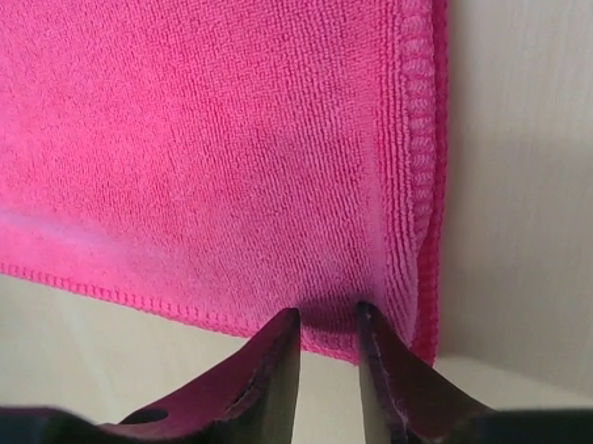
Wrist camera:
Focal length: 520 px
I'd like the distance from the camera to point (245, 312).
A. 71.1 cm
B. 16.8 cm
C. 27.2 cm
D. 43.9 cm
B
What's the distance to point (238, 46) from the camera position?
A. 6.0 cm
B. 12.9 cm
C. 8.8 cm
B
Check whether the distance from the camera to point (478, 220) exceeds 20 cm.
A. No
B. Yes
A
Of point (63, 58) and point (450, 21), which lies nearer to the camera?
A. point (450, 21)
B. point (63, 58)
A
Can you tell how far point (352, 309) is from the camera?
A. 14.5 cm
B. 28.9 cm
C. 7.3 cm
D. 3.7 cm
A
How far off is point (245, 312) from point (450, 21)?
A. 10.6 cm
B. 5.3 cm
A
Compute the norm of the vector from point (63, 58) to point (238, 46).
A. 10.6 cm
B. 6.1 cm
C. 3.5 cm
B
